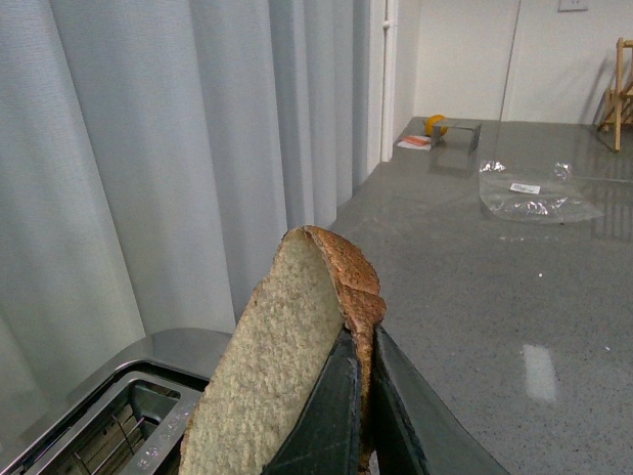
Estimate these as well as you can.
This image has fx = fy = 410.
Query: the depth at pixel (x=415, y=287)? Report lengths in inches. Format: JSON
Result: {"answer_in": 24}
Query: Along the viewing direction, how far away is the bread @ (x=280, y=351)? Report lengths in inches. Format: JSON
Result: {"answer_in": 4}
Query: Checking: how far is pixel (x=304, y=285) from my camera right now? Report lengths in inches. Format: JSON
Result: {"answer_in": 5}
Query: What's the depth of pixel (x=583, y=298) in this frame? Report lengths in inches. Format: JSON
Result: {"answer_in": 22}
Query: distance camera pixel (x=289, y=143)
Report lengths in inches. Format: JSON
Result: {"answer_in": 24}
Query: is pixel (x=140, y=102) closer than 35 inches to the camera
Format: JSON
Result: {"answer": true}
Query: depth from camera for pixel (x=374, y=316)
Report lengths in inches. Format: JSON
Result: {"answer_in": 4}
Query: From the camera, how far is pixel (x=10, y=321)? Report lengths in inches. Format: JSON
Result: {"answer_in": 13}
